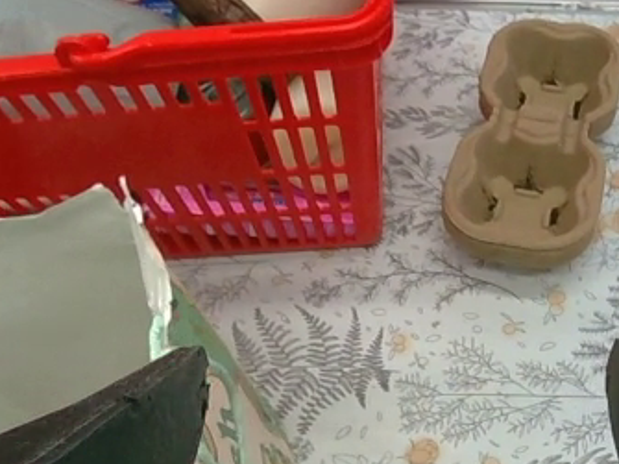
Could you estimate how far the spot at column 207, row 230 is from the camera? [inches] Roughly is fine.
21 inches

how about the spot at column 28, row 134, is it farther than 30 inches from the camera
no

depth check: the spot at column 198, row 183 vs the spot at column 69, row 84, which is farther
the spot at column 198, row 183

